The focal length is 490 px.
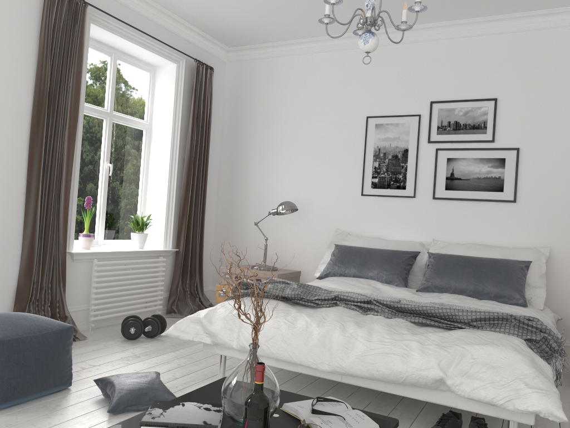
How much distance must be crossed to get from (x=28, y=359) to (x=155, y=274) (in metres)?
2.30

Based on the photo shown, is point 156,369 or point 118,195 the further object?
point 118,195

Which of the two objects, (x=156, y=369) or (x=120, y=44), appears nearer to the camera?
(x=156, y=369)

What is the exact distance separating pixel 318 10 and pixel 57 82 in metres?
2.38

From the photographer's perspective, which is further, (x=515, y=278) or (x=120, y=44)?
(x=120, y=44)

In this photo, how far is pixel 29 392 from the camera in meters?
2.57

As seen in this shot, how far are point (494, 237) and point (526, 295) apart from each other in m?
0.69

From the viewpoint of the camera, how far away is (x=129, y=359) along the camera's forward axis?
137 inches

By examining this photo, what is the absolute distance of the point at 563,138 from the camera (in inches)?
167

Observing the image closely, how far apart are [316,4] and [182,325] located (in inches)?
122

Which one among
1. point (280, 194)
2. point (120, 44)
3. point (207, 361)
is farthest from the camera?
point (280, 194)

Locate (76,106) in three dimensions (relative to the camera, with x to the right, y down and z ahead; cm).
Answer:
(-167, -86, 395)

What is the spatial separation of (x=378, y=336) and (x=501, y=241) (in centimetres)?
237

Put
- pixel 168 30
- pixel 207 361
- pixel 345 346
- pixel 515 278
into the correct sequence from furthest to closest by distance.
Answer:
pixel 168 30 > pixel 515 278 > pixel 207 361 > pixel 345 346

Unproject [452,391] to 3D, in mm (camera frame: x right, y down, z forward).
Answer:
(786, 830, 2311)

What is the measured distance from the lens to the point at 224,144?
5.85m

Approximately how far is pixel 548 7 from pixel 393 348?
11.3 ft

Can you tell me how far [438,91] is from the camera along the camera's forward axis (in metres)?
4.73

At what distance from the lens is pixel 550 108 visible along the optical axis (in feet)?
14.0

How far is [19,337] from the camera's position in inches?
100

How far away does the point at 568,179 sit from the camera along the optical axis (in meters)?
4.20

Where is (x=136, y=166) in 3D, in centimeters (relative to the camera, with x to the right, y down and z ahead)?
(-156, -49, 518)

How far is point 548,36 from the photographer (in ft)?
14.2
